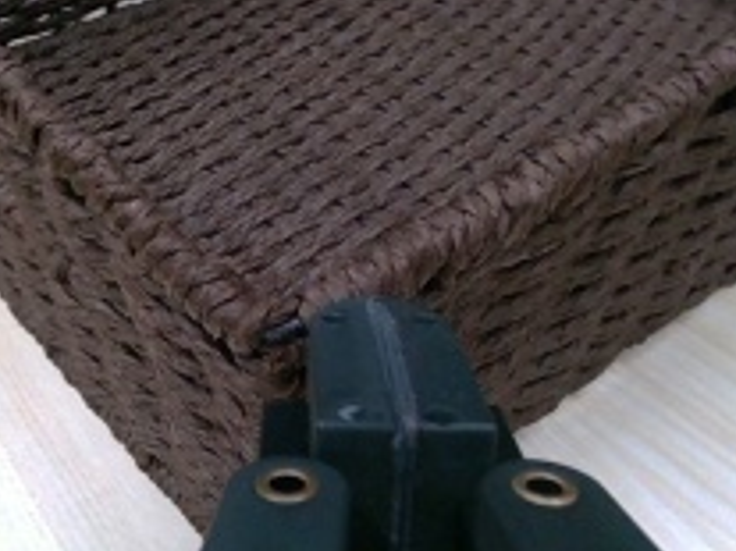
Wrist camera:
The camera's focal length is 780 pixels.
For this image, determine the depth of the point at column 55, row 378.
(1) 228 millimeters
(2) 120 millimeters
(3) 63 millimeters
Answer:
(1)
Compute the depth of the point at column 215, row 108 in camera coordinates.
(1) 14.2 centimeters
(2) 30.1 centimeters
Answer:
(2)
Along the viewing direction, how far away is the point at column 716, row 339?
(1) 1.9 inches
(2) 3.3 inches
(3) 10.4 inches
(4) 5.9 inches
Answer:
(3)
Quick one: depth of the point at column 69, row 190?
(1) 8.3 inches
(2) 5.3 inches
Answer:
(2)
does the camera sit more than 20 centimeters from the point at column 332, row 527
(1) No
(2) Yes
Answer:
(1)
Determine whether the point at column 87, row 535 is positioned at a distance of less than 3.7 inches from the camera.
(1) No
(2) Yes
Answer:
(1)
